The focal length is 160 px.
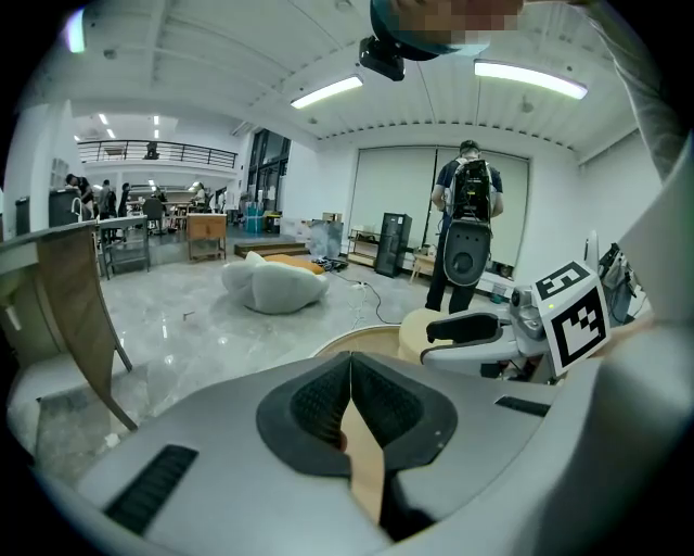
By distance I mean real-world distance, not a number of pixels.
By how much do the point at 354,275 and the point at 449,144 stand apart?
3.070 m

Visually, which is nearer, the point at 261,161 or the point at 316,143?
the point at 316,143

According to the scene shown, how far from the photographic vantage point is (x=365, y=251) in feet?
11.533

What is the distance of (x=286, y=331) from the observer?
3.506 ft

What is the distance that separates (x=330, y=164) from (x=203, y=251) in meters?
3.445

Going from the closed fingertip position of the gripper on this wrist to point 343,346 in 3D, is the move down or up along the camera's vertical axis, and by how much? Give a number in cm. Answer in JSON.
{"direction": "down", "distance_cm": 14.9}

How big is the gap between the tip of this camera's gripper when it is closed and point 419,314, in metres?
0.360

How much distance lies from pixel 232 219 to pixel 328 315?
8.237 metres

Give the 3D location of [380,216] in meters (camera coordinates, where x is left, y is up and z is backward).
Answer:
(-0.745, 1.240, -3.496)

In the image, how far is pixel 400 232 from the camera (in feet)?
8.336

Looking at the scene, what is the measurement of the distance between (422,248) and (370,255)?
3.570ft

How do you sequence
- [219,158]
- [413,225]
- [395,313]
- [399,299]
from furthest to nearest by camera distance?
[219,158] > [413,225] > [399,299] > [395,313]

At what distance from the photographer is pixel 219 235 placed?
90.26 inches

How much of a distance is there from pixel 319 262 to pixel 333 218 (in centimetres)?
163.3

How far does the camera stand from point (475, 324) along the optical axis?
0.546 feet

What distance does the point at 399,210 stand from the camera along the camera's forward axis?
3253mm

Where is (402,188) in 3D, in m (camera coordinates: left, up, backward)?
(-1.185, 1.769, -3.125)

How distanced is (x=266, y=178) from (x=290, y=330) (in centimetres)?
691.3

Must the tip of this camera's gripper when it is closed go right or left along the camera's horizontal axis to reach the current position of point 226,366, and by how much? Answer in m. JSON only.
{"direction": "left", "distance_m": 0.652}

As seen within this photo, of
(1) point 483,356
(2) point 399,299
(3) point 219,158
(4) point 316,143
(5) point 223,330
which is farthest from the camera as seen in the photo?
(3) point 219,158

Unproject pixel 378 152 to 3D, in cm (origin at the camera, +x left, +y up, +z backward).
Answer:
(-73.7, 273.3, -320.3)

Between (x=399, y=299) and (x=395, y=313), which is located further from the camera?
(x=399, y=299)

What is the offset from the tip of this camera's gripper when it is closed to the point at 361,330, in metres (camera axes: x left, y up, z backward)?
(-0.036, -0.121, -0.358)

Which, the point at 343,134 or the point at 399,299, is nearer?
the point at 399,299

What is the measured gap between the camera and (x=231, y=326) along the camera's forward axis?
99.3cm

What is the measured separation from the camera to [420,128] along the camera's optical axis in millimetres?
2383

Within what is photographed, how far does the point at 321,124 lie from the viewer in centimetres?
286.6
